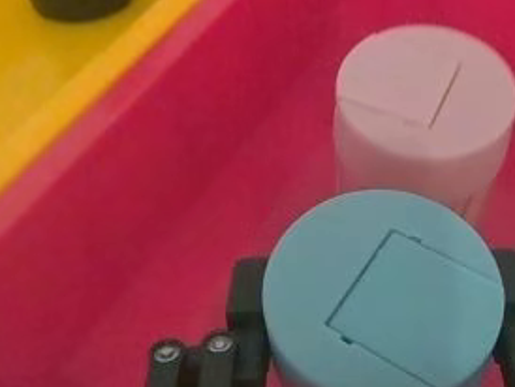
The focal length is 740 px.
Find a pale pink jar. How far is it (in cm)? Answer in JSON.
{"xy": [423, 119], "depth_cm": 19.2}
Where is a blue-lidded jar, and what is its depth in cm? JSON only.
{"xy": [384, 316], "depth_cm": 14.7}
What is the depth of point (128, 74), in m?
0.221
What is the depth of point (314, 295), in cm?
14.9
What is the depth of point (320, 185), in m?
0.279
